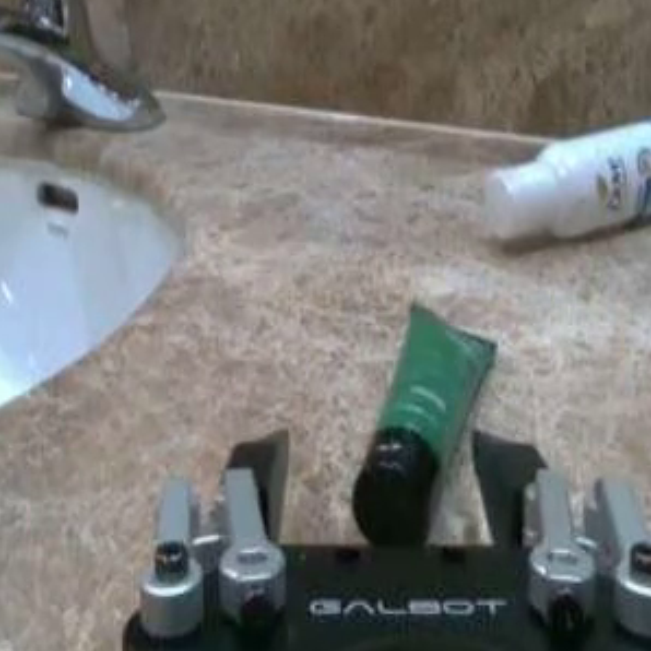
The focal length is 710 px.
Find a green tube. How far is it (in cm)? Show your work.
Position in the image: (444, 361)
Opposite edges: (380, 419), (457, 443)
Size in the image = √((457 - 380)² + (443 - 419)²) = 81 px
Actual size ≈ 2.6 cm
Depth = focal length × actual size / size in the image = 710 × 2.6 / 81 = 22.8 cm
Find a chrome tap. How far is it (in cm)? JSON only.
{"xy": [70, 88], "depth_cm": 55.6}
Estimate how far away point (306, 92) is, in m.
0.569
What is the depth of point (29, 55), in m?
0.538
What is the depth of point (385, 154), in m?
0.487
